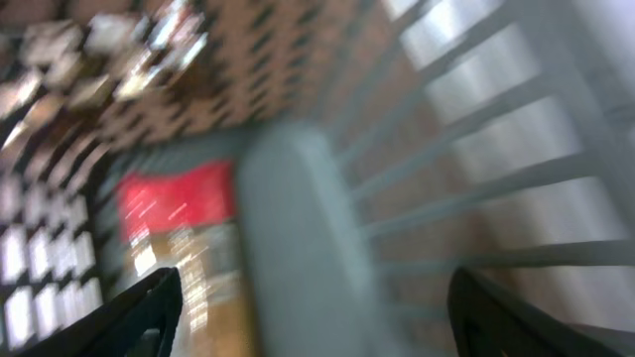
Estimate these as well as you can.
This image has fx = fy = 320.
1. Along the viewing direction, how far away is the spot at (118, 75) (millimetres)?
202 mm
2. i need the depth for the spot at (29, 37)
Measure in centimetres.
16.0 cm
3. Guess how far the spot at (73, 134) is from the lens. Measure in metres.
0.229 m
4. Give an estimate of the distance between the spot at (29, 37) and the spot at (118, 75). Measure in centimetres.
4.6 cm
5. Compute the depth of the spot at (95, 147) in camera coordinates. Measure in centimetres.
25.1 cm
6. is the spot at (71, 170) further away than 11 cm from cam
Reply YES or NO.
YES
